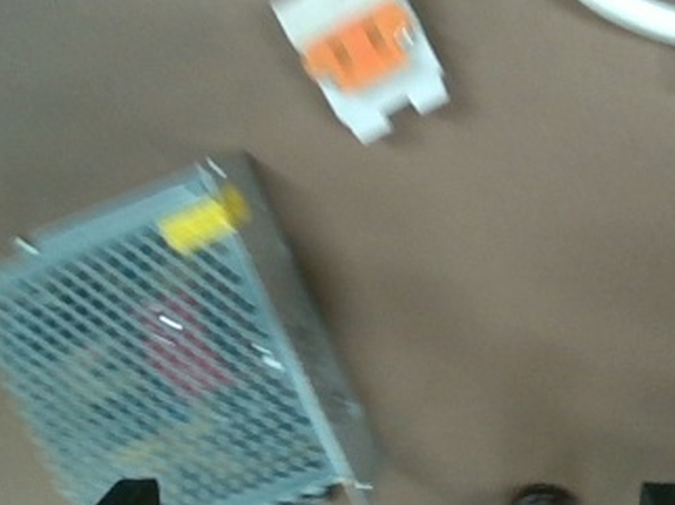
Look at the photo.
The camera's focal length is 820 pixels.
Q1. What's the distance to the spot at (154,292) from the camera position?
a. 38.4 cm
b. 27.0 cm
A1. b

Q2. the depth at the spot at (323,105)?
a. 12.7 cm
b. 8.6 cm
c. 18.9 cm
d. 28.1 cm
A2. d

Q3. How far is it from the spot at (42,306) over to the spot at (613,415)?
a. 20.1 cm
b. 36.0 cm
A3. a

